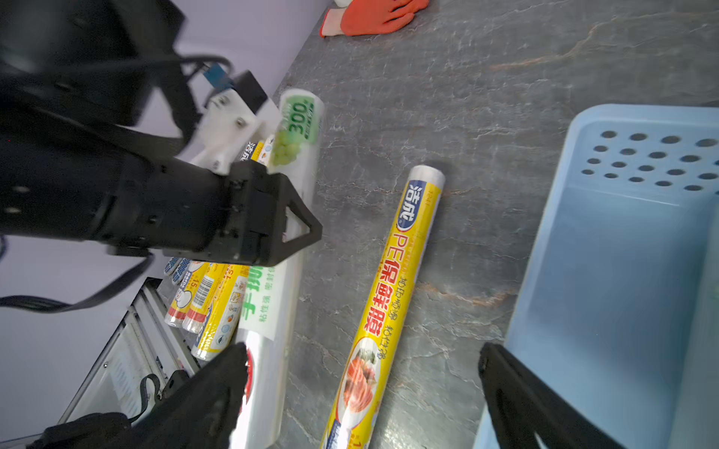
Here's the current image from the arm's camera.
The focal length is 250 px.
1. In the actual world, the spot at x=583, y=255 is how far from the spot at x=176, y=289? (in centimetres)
56.0
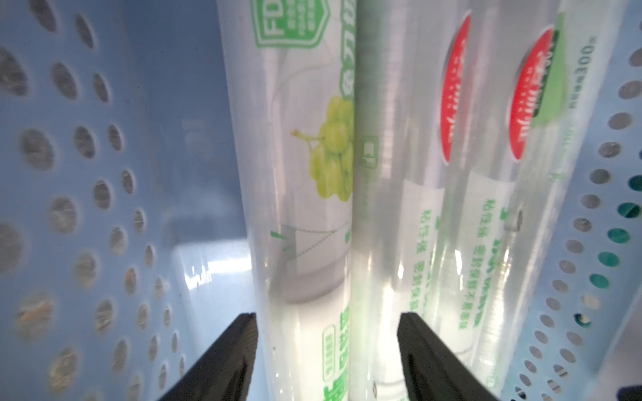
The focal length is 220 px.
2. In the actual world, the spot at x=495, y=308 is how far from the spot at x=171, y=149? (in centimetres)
21.3
